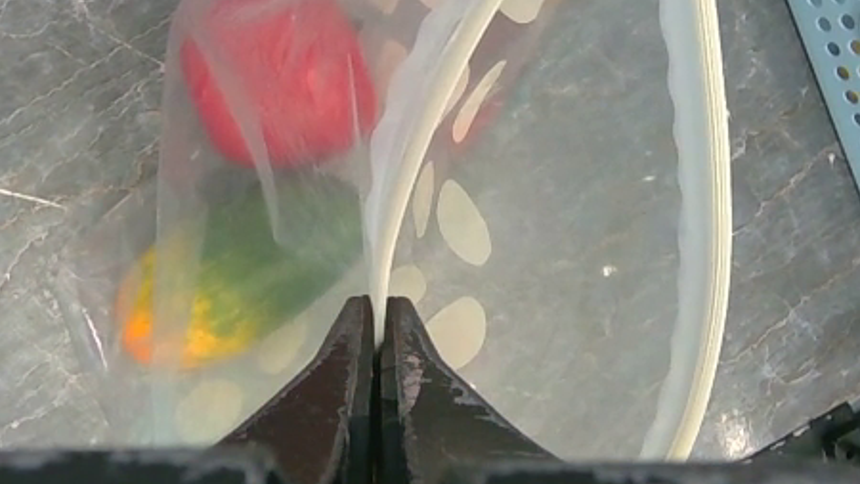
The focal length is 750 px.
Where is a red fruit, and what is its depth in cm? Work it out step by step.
Position in the image: (278, 43)
Edges: (194, 102), (359, 47)
Apparent size = √((359 − 194)² + (102 − 47)²) = 174 px
True size ≈ 7.9 cm
Distance = focal length × true size / apparent size = 750 × 7.9 / 174 = 34.1 cm
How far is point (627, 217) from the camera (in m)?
0.403
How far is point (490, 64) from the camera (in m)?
0.374
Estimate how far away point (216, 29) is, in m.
0.329
